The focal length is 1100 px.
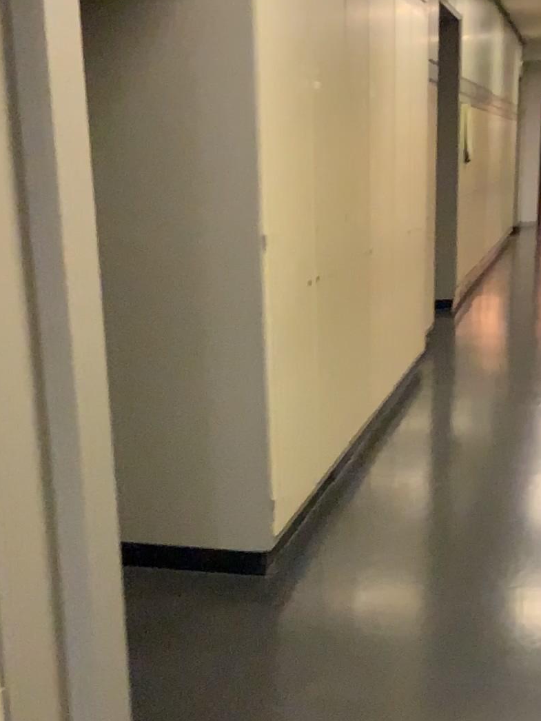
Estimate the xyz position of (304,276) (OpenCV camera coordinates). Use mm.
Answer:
(128, -307, 4122)

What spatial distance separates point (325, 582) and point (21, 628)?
5.31 feet

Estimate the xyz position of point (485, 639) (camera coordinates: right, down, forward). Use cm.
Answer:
(64, 83, 320)

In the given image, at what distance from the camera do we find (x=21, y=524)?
2.19 metres

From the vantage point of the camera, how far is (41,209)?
2.15 m

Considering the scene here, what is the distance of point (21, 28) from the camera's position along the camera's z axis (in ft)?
6.82

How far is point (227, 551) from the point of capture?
3.71 m

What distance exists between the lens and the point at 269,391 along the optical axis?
3.73 meters

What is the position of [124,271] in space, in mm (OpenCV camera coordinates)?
(-480, -288, 3643)

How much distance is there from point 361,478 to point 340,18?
1926 mm

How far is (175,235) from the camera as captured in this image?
356 cm

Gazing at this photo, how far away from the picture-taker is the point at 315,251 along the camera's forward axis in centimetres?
428

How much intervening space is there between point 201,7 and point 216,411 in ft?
4.08

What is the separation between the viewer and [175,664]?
3.08 meters

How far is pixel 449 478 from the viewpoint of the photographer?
15.5ft
